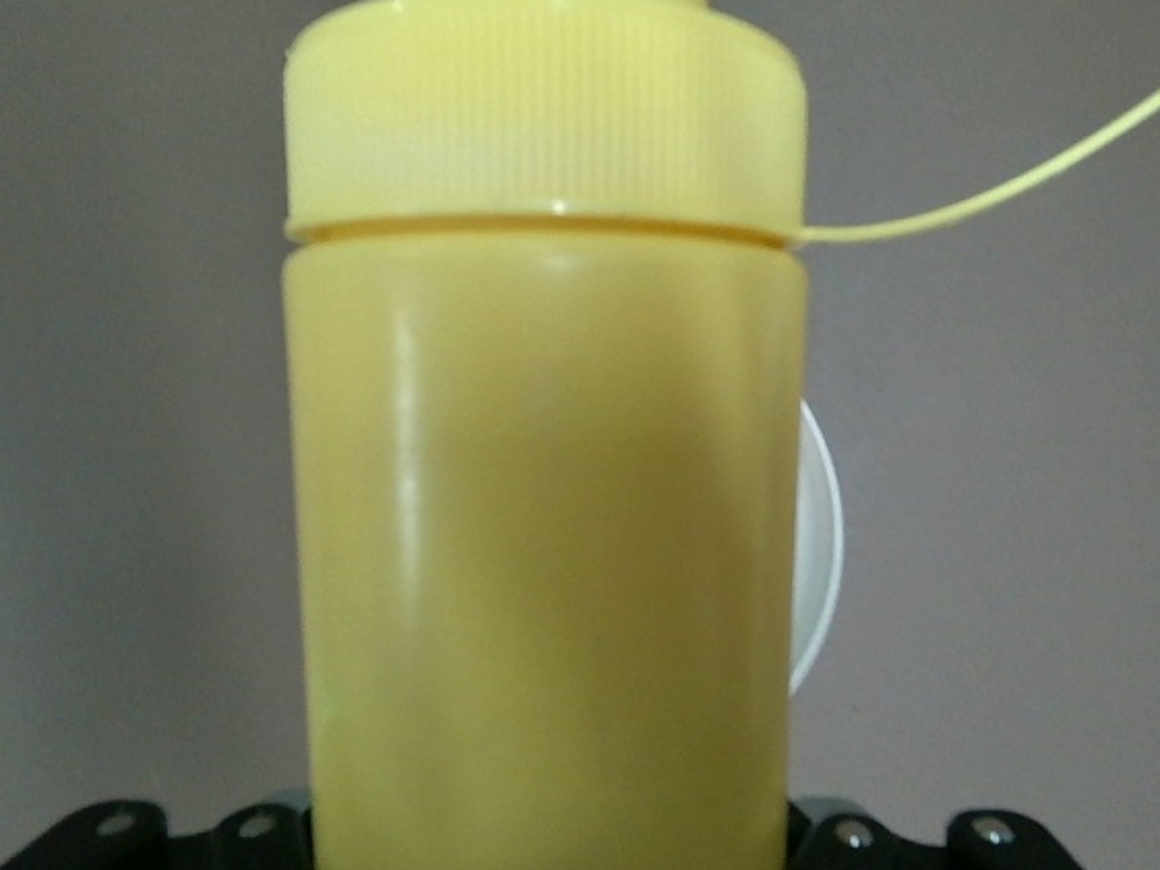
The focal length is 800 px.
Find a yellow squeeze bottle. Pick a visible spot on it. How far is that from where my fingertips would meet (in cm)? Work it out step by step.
Where the fingertips would meet: at (578, 744), depth ≈ 16.4 cm
Yellow squeeze bottle: at (546, 286), depth ≈ 7.1 cm
Ahead = object depth - fingertip depth = 7.1 - 16.4 = -9.3 cm
Right of the fingertips ≈ 0.3 cm
Down from the fingertips ≈ -7.5 cm
Distance = √(ahead² + right² + down²) = √((-9.3)² + 0.3² + (-7.5)²) = 12.0 cm
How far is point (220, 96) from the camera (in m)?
0.311
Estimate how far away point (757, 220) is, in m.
0.079
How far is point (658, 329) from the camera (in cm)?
7.4
